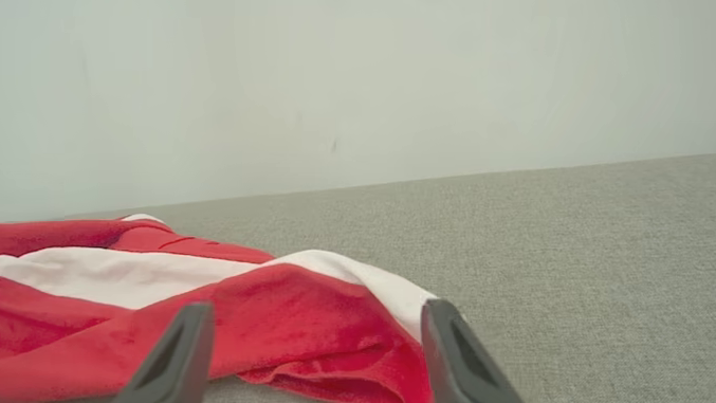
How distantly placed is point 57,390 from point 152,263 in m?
0.084

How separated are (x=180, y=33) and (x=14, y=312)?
0.422 meters

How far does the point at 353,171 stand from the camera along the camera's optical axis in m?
0.633

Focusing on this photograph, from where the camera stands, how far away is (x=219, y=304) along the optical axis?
231mm

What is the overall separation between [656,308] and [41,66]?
2.237ft

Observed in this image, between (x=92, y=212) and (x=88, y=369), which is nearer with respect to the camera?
(x=88, y=369)

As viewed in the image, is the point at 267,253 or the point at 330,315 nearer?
the point at 330,315

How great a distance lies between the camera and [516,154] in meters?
0.606

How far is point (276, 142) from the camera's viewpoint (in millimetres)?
633

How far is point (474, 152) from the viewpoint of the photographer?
612 millimetres

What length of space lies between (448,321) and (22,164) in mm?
740

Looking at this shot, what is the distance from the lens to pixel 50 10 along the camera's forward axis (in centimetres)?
61.1

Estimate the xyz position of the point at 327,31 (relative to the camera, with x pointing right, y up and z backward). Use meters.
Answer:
(-0.032, 0.177, -0.587)

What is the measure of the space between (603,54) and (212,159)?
0.446 metres

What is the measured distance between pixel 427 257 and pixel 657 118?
0.396 m

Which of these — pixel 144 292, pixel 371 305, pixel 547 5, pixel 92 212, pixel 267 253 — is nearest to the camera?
pixel 371 305

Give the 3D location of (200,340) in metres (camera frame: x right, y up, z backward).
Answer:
(-0.031, -0.027, -0.097)

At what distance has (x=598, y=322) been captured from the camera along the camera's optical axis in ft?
0.799

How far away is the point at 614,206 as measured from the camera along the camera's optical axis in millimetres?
354

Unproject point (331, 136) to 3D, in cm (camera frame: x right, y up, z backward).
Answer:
(-3.0, 7.3, -62.3)

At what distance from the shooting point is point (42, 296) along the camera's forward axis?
0.270m

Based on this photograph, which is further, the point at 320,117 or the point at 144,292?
the point at 320,117

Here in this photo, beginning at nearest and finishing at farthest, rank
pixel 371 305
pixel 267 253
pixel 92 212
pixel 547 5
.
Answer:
pixel 371 305 → pixel 267 253 → pixel 547 5 → pixel 92 212
